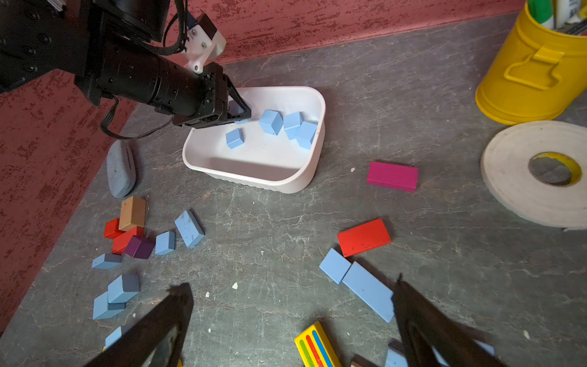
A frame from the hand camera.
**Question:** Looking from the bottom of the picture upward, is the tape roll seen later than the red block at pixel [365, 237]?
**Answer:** Yes.

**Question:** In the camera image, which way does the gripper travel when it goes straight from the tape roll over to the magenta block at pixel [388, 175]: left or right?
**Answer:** Left.

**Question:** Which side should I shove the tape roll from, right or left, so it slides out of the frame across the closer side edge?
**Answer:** Left.

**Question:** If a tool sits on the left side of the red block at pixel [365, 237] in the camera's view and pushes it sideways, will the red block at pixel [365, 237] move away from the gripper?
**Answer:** Yes.

